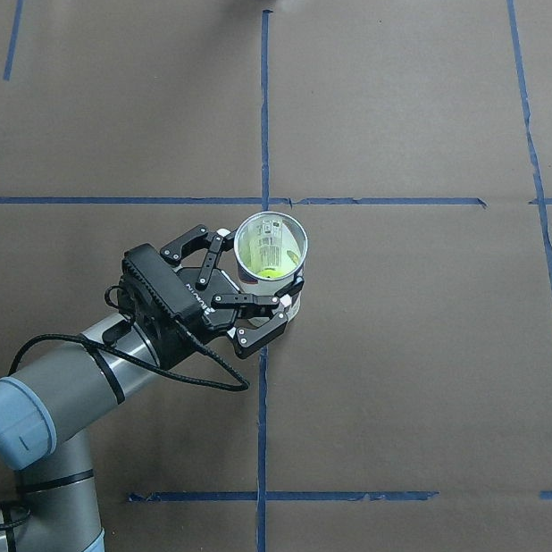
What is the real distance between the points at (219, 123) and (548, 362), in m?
0.574
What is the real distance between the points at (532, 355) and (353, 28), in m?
0.582
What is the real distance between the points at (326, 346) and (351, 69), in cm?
45.0
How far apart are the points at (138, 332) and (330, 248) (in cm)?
37.3
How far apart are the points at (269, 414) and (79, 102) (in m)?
0.552
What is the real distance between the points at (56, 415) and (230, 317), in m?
0.183
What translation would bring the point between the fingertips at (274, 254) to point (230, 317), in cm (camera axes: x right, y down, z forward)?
-4.4, 6.5, -5.9
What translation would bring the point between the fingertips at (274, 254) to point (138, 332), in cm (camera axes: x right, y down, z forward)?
-12.4, 7.6, -10.4
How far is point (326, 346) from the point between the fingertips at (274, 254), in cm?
19.6
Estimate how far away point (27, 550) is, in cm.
58.2
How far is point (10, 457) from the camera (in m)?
0.518
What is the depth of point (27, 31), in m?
0.989
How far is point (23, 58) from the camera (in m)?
0.974
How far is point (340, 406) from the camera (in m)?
0.795
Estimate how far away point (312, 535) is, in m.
0.741
